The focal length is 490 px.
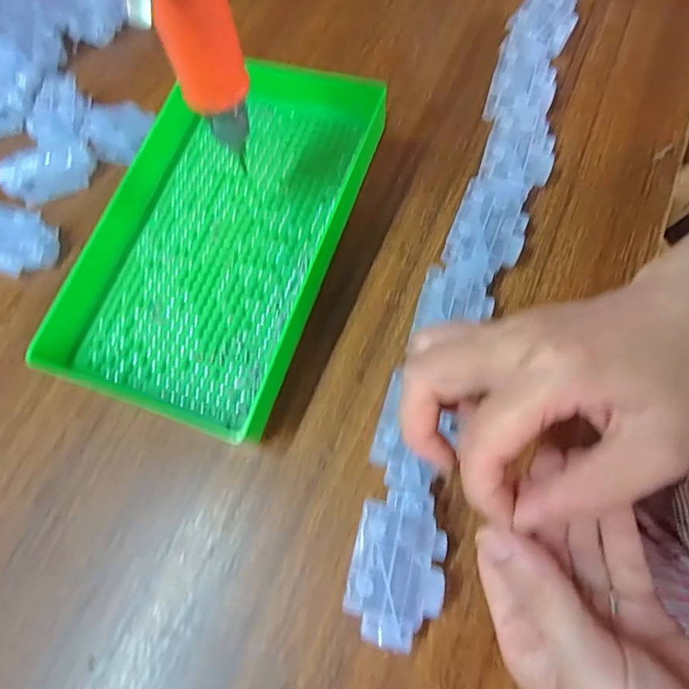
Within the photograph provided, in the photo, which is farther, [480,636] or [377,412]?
[377,412]

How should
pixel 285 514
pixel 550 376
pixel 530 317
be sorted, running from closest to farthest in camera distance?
1. pixel 550 376
2. pixel 530 317
3. pixel 285 514

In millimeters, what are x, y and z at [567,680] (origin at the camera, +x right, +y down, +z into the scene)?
(81, 122, 184)

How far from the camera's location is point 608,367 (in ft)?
0.57

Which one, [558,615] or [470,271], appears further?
[470,271]

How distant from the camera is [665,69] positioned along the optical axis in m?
0.38

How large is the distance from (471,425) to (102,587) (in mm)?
224

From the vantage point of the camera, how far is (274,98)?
1.128 ft

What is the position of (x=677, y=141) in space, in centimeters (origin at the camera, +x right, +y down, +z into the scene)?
(23.6, -14.5, 35.3)

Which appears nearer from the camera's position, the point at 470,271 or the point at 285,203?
the point at 470,271

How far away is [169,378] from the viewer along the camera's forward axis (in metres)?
0.30

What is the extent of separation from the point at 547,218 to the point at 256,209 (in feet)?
0.66

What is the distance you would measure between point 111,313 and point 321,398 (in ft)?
0.49

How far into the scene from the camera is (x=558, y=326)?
18.9 centimetres

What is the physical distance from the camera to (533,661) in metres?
0.20

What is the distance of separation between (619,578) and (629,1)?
466 millimetres

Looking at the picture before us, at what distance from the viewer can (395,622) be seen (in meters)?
0.23

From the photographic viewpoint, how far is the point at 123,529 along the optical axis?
0.931 ft

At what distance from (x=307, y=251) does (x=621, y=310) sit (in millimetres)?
187

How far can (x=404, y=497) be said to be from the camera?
257 millimetres

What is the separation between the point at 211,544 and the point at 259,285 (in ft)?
0.52

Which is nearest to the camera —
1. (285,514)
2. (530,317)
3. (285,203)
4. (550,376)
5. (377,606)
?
(550,376)

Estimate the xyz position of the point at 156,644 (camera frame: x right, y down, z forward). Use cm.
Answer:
(-9.7, 15.4, 25.6)
